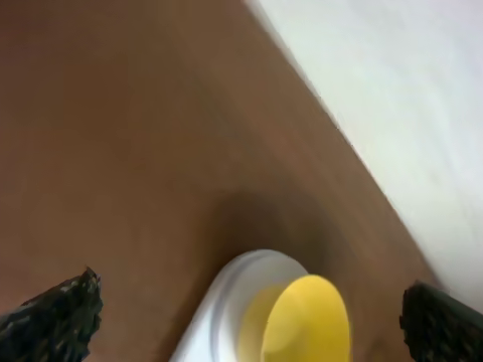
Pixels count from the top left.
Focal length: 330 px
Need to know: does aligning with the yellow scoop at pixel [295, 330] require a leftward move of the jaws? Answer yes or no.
No.
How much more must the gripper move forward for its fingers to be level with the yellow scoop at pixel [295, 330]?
16.1 centimetres.
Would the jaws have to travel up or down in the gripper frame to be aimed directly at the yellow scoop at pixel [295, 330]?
Down.
